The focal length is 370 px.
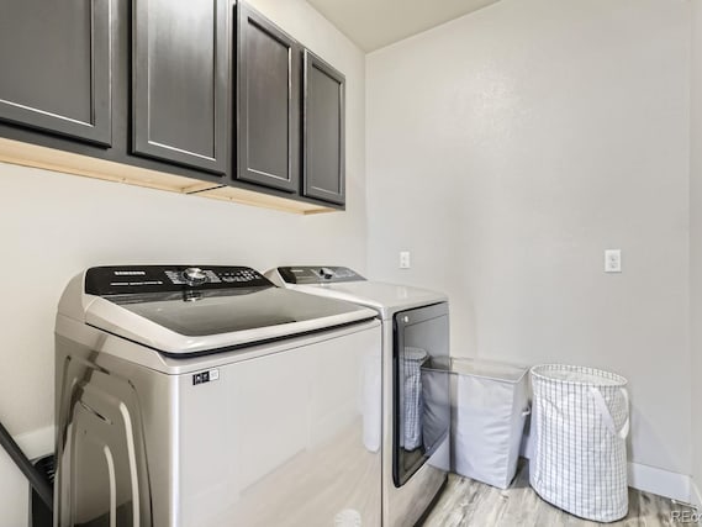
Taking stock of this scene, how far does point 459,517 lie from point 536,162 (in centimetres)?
198

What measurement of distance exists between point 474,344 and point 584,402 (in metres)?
0.74

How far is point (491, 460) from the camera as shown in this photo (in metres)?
2.00

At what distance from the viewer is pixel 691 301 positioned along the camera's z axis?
1795 millimetres

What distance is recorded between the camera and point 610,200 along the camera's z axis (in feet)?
6.57

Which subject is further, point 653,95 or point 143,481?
point 653,95

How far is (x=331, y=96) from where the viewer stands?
202 centimetres

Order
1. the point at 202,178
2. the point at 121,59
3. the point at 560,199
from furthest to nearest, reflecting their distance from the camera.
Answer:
the point at 560,199 → the point at 202,178 → the point at 121,59

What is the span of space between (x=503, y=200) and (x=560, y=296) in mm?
672

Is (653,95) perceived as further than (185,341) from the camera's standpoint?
Yes

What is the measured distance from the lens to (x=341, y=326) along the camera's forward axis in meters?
1.25

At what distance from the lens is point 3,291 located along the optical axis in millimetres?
1119

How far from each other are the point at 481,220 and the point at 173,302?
1.92 m

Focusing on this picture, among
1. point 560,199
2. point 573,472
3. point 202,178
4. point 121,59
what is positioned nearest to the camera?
point 121,59

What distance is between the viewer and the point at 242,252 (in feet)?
6.30

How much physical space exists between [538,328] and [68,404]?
2250mm

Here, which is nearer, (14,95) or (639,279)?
(14,95)

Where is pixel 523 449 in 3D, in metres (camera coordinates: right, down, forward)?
(1.06, 1.14, 2.24)

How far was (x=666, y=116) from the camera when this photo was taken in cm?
187

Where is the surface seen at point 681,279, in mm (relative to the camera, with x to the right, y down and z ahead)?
(1673, 81, 1842)

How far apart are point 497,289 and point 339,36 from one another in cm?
208

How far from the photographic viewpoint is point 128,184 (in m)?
1.44

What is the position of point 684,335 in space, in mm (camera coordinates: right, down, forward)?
(1683, 361, 1839)
